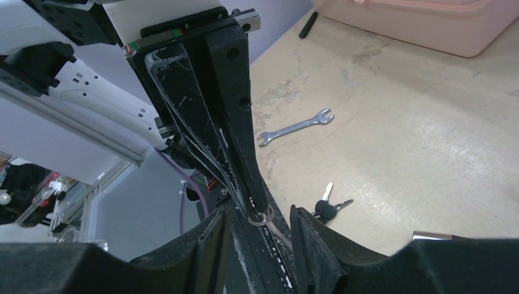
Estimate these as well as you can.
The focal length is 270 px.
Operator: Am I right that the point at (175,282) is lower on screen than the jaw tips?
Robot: yes
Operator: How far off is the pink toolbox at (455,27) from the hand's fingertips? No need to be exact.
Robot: approx. 0.40 meters
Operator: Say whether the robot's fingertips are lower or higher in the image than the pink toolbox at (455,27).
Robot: lower
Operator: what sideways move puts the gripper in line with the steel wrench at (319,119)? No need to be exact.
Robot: right by 0.11 meters
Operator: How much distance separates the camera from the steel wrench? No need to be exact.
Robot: approx. 0.51 meters
